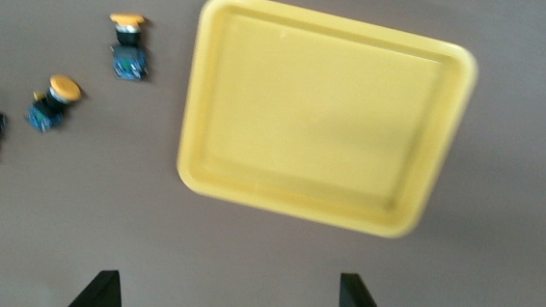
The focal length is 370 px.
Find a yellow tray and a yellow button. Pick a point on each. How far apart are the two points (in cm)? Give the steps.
Yellow tray: at (321, 118), depth ≈ 49.9 cm
Yellow button: at (62, 84), depth ≈ 49.8 cm
Difference across the image ≈ 35.1 cm
Depth difference = 49.9 - 49.8 = 0.1 cm
Total distance = √(difference across the image² + depth difference²) = √(35.1² + 0.1²) = 35.1 cm
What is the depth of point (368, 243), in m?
0.557
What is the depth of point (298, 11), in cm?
43.7
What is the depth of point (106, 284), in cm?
13.6
